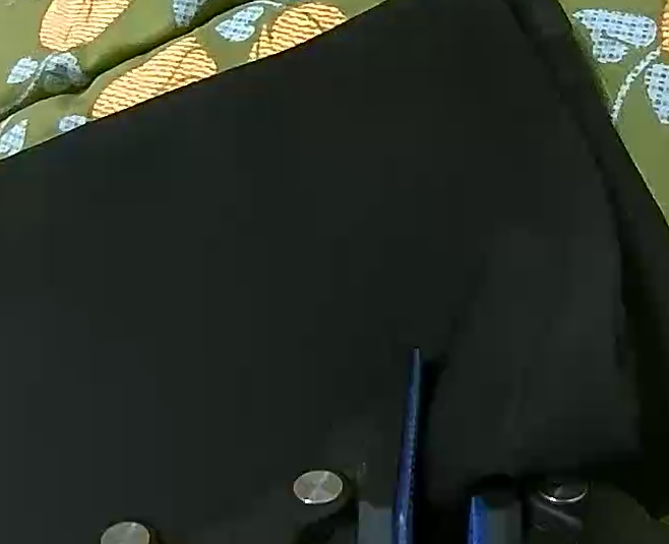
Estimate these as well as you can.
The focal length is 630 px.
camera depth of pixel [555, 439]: 9.0 centimetres
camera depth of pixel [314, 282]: 13.0 centimetres
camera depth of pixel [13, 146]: 19.0 centimetres
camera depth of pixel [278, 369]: 12.7 centimetres
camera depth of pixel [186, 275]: 14.0 centimetres
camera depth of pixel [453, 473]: 9.1 centimetres
